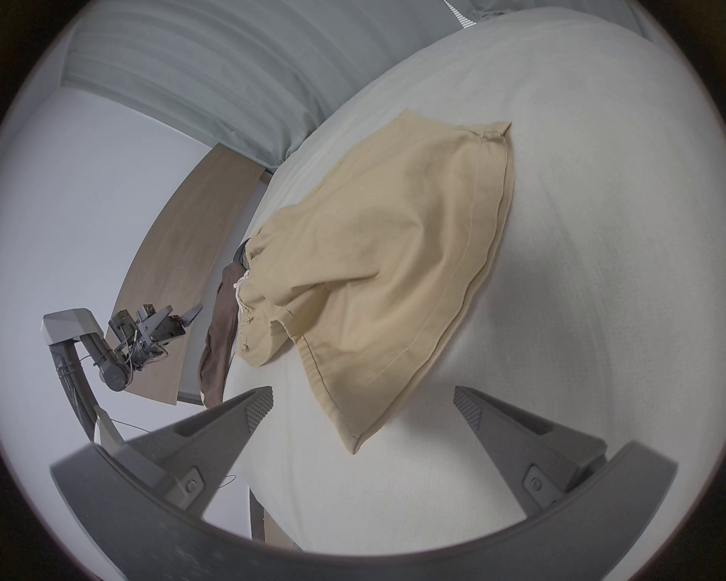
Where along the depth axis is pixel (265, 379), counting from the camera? ~264 mm
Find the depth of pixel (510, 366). ~85 mm
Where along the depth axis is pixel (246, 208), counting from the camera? ~1038 mm
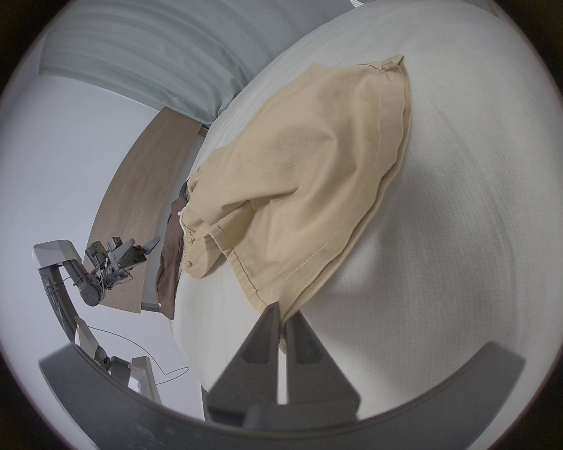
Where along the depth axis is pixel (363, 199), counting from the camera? ~93 mm
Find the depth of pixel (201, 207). ~186 mm
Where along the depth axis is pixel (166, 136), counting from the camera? ~879 mm
